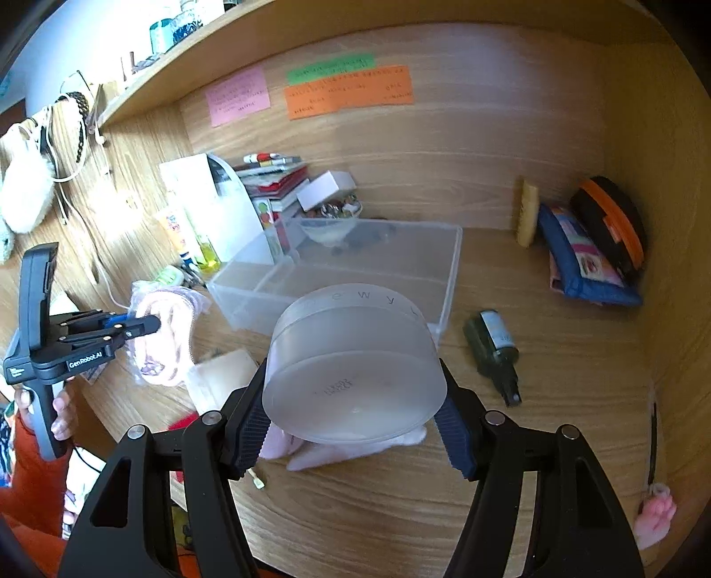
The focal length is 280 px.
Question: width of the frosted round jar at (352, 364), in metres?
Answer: approx. 0.054 m

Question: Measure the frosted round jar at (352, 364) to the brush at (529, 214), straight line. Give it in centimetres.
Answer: approx. 37.7 cm

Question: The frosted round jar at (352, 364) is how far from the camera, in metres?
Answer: approx. 0.074 m

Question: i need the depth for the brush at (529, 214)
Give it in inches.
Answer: approx. 12.6 in

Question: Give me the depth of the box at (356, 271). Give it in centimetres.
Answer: approx. 38.1 cm

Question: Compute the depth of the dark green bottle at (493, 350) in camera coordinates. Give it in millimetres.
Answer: approx. 204 mm

